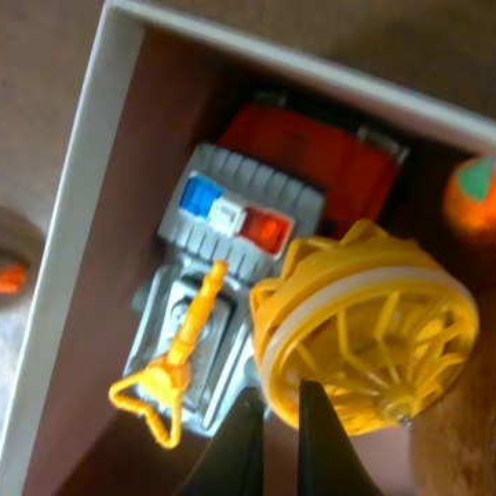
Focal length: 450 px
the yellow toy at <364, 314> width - 5.1 cm.
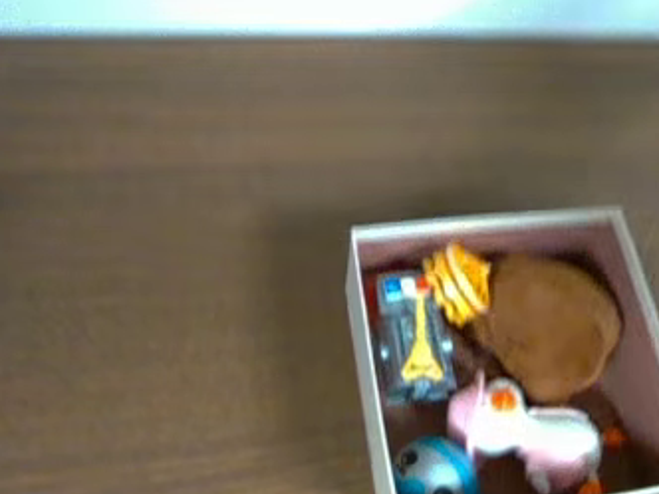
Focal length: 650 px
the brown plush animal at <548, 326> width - 10.3 cm.
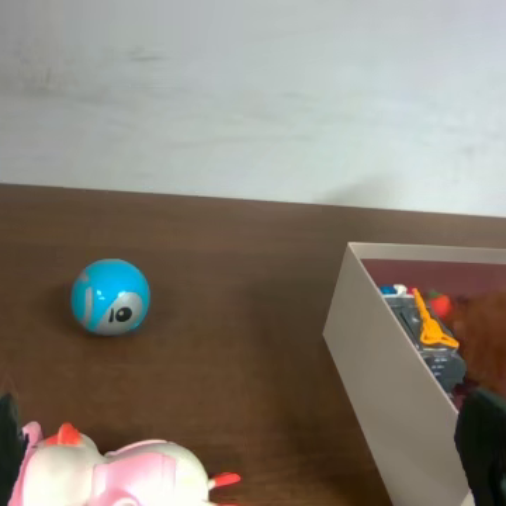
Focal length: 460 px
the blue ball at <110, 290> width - 5.6 cm.
